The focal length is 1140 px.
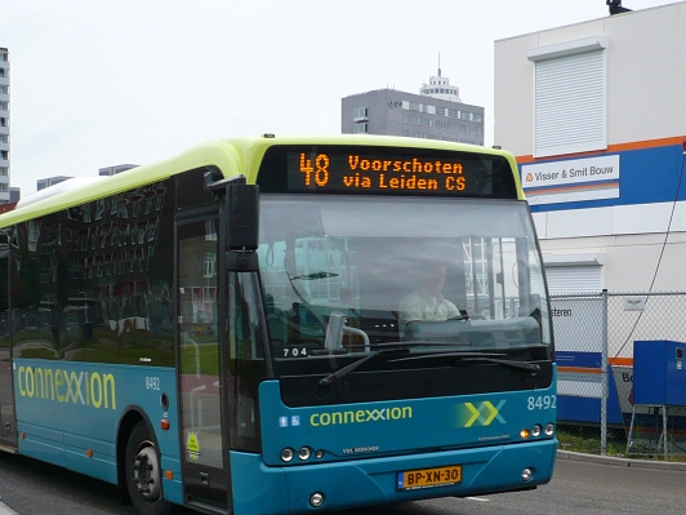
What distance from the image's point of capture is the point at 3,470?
1360 cm

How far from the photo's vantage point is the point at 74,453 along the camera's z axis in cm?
1095

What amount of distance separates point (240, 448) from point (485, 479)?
185cm

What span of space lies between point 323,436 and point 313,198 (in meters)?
1.66

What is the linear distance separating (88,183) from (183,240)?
283 cm

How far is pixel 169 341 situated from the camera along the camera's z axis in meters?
8.81

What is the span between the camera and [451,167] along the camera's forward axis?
28.2ft

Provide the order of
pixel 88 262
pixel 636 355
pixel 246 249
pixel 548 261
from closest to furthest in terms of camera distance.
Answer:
pixel 246 249
pixel 88 262
pixel 636 355
pixel 548 261

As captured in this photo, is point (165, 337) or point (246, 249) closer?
point (246, 249)

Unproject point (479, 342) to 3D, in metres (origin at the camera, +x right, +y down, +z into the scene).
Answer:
(0.99, 0.62, 8.26)

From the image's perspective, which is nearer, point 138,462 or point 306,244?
point 306,244

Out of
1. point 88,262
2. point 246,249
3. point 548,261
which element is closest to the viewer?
point 246,249

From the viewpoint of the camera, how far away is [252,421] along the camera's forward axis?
759cm

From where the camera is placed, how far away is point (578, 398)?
52.9 feet

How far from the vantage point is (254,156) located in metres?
7.89

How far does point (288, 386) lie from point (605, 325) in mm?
8381

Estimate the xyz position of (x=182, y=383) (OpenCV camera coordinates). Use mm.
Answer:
(-1211, 953, 8553)

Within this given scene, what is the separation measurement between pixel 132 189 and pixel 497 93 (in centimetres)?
1036

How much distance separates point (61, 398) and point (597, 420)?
7.89m

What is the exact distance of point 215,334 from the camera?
7990 mm

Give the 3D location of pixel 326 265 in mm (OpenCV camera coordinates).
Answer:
(-111, 53, 7806)

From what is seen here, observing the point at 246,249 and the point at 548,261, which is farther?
the point at 548,261

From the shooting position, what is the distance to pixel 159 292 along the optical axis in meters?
9.06
